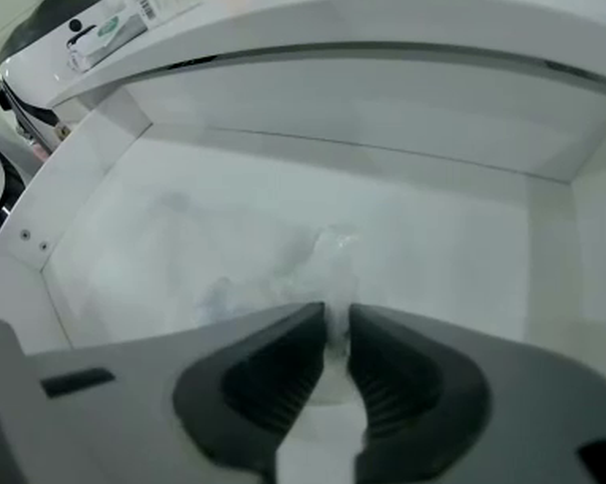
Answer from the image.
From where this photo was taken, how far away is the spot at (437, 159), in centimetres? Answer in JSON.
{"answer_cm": 15.9}

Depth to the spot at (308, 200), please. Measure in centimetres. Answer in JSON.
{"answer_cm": 18.5}

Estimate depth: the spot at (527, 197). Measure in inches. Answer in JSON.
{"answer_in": 4.8}

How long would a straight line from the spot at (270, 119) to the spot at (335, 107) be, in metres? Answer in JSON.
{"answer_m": 0.076}

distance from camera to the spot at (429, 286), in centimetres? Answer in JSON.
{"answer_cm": 13.4}

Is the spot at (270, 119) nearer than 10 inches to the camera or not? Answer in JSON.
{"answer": true}

